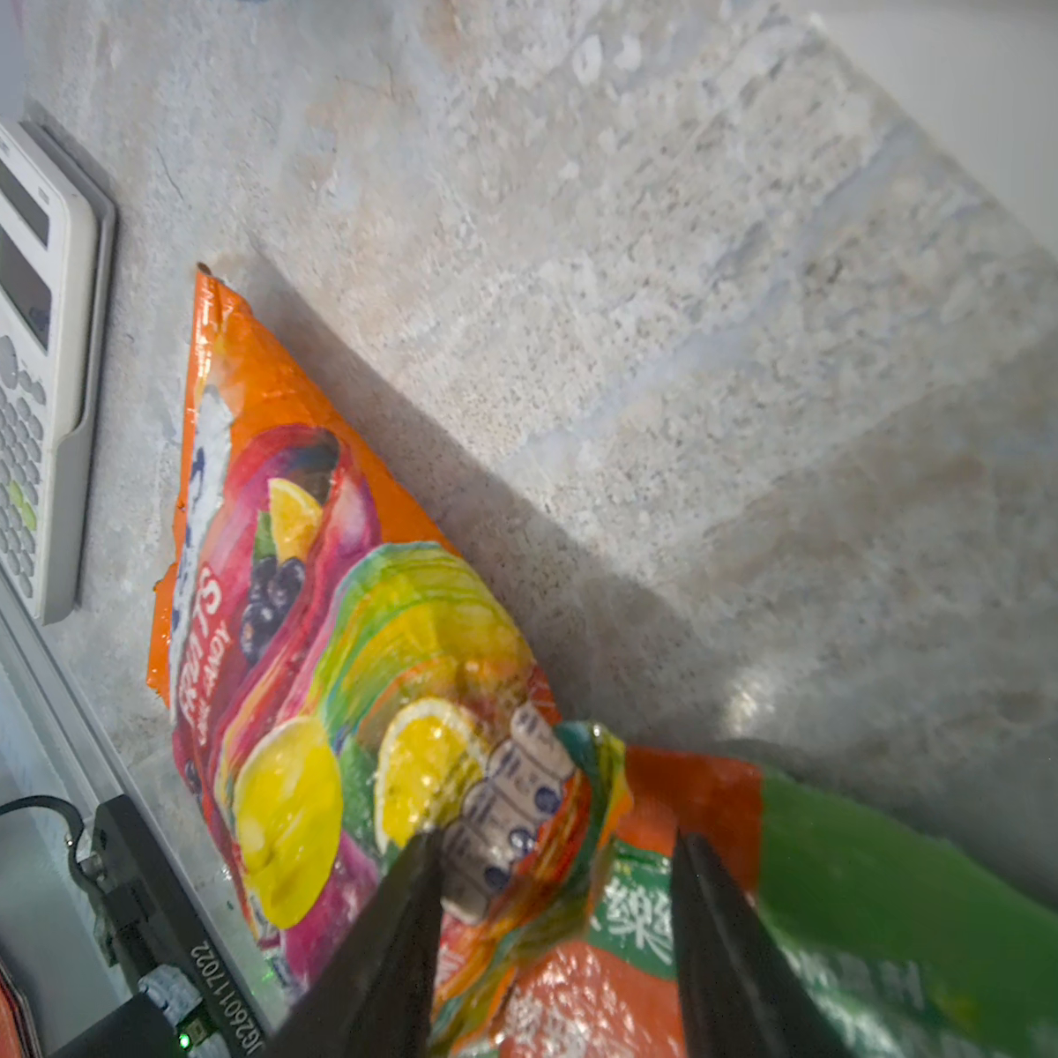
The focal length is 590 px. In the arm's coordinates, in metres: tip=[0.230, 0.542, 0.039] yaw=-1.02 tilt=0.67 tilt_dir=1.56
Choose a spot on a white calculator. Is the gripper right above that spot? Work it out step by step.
White calculator: pixel (47, 214)
Spot straight below the gripper: (569, 867)
Offset right in the image: about -0.199 m
Offset up in the image: about 0.131 m
Image right, in the arm's axes = (cos(yaw), sin(yaw)) = (cos(-1.02), sin(-1.02)) = (0.523, -0.852)
Image up, in the arm's axes = (-sin(yaw), cos(yaw)) = (0.852, 0.523)
Move = offset right * image right + offset up * image up = -0.199 * (0.523, -0.852) + 0.131 * (0.852, 0.523) = (0.008, 0.238) m
Target = tip + move = (0.230, 0.542) + (0.008, 0.238) = (0.238, 0.780) m
Distance to move = sqrt(0.008^2 + 0.238^2) = 0.238 m
Lined up (within 0.02 m)? 0.238 >= 0.02, so no
